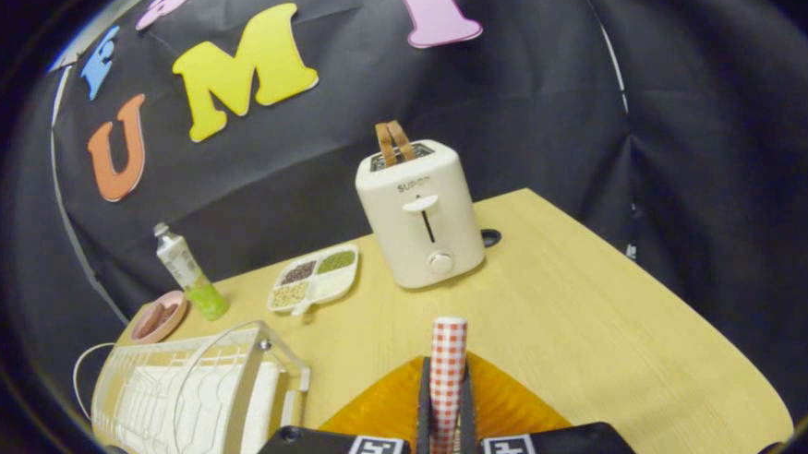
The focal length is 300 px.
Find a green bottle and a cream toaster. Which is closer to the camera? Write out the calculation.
Green bottle: at (205, 298), depth ≈ 38.2 cm
Cream toaster: at (415, 194), depth ≈ 28.4 cm
Depths: 28.4 < 38.2
Closer: cream toaster
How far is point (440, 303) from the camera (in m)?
0.33
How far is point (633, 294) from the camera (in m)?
0.25
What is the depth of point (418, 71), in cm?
49.7
